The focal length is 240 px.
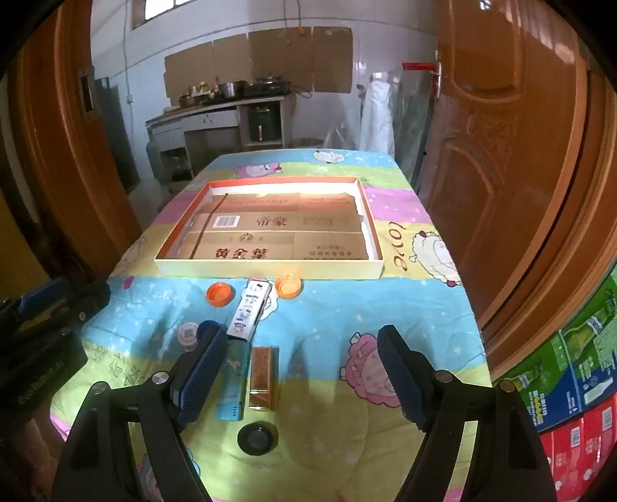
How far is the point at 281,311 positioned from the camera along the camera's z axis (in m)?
0.256

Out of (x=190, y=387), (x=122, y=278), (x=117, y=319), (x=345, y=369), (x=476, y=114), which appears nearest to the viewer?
(x=190, y=387)

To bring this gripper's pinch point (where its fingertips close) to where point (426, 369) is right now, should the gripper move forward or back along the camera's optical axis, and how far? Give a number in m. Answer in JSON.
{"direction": "back", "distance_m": 0.055}

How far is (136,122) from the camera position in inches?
72.18

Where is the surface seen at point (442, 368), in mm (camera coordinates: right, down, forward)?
(142, 106, 197)

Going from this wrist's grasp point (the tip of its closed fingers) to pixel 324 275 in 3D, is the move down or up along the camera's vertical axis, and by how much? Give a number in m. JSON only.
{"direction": "up", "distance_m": 0.024}

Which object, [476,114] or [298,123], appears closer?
[476,114]

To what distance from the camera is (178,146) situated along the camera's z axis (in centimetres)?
160.7

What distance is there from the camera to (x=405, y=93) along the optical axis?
1489 mm

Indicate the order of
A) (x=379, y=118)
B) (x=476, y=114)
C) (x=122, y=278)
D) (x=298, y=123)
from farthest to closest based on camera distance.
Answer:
(x=298, y=123), (x=379, y=118), (x=476, y=114), (x=122, y=278)

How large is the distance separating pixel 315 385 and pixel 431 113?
4.084 ft

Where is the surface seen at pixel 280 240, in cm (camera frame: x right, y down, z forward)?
(-3.4, -3.4, 33.9)

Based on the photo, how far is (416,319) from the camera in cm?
24.1

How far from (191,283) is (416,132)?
61.88 inches

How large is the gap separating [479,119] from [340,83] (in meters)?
1.596

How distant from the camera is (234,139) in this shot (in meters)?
1.762

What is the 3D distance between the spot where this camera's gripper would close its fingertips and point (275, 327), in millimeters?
121

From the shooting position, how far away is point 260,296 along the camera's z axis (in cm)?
26.1

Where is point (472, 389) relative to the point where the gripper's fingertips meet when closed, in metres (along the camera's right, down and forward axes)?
(0.061, 0.009, -0.067)

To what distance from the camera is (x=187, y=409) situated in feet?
0.208

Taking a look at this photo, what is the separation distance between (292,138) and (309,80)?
22.85 inches

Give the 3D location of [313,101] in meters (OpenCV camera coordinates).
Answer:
(0.079, -1.389, 1.694)

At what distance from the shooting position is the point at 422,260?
0.307 m

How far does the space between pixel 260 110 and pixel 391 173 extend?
1.439m

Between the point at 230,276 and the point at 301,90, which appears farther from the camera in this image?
the point at 301,90

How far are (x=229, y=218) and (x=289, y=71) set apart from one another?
1961 millimetres

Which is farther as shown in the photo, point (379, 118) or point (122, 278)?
point (379, 118)
